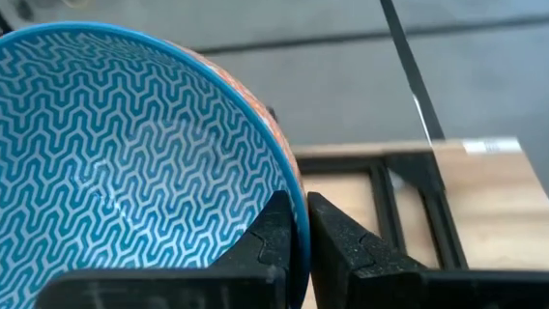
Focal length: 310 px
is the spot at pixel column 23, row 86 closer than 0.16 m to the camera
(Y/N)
Y
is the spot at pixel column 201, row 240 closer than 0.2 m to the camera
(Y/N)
Y
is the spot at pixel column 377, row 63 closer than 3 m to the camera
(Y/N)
Y
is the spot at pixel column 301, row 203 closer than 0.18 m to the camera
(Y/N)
Y
